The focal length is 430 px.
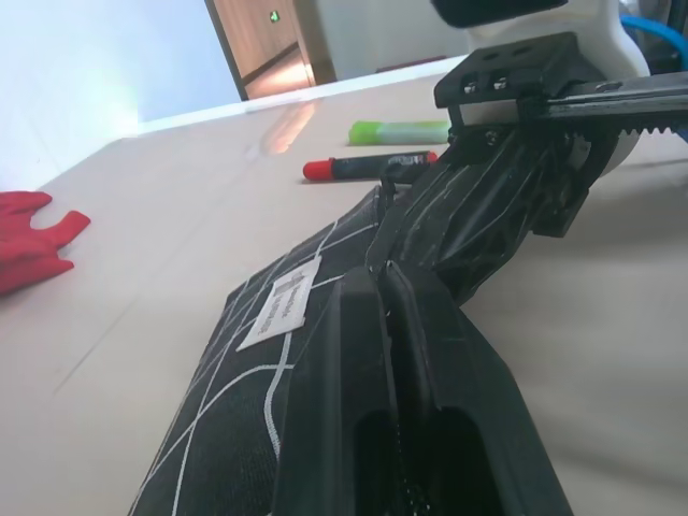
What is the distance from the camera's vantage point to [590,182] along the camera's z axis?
13.8 cm

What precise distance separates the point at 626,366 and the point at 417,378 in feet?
0.450

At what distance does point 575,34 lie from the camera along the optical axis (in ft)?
0.404

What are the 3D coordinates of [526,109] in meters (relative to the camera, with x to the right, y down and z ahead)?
(0.054, -0.044, 0.124)

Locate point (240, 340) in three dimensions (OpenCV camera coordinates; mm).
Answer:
(-36, 29, 149)

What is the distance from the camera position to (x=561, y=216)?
0.458 ft

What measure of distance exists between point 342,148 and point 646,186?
0.269 metres

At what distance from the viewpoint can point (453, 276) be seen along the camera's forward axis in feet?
0.348

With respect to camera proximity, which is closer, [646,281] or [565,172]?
[565,172]

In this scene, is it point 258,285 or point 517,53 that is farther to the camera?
point 258,285

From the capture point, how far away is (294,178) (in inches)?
16.14

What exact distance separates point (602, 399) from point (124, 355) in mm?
256

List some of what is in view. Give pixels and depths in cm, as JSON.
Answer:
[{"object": "highlighter", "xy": [400, 131], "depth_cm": 39.7}, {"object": "white label", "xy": [282, 304], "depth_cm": 15.0}, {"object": "marker", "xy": [366, 166], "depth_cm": 35.2}]

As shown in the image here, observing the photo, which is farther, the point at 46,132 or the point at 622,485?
the point at 46,132

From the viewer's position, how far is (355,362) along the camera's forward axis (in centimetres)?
6.2

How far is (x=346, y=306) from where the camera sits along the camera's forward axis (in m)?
0.075

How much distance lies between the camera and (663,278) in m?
0.186

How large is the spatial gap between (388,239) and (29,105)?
89.5cm
